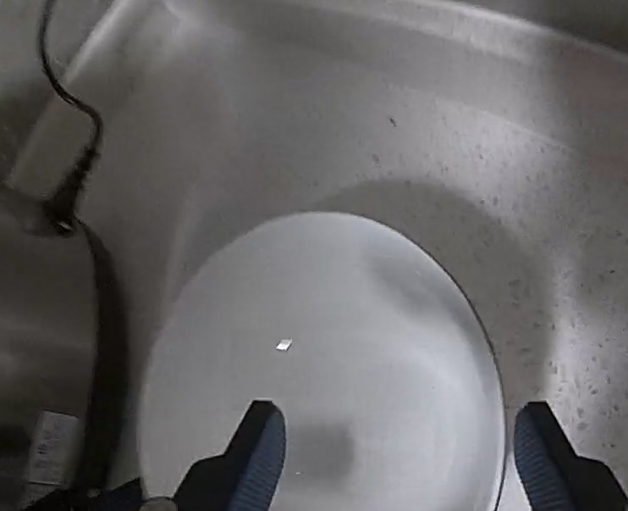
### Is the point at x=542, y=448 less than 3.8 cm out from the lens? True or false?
false

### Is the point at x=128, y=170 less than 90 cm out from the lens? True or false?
true

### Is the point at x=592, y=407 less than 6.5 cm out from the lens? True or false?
false

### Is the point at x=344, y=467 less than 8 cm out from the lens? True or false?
false

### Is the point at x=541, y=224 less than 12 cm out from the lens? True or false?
false

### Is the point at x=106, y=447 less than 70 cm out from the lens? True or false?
true

